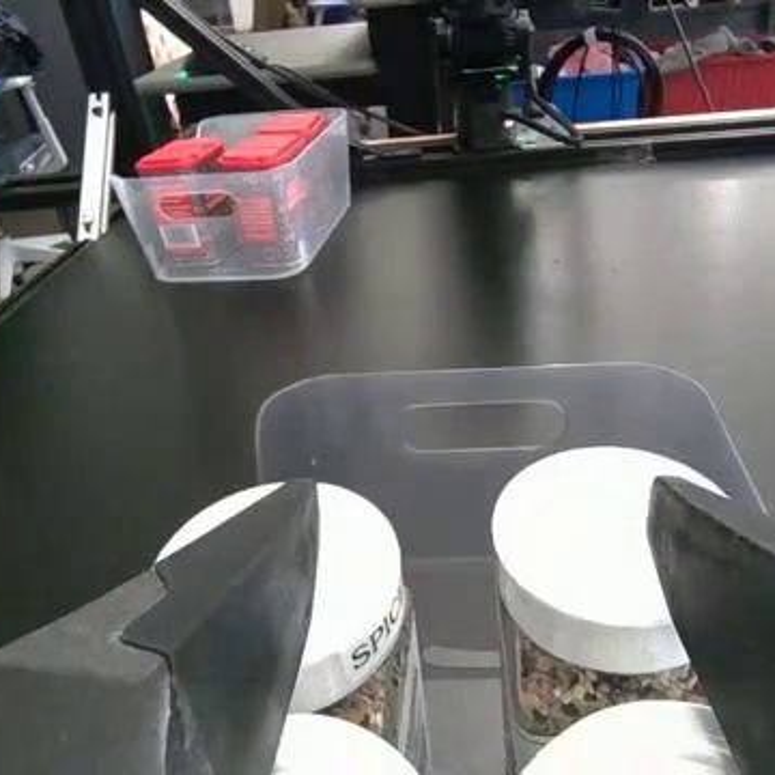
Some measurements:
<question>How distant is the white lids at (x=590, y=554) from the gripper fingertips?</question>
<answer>about 2.1 cm</answer>
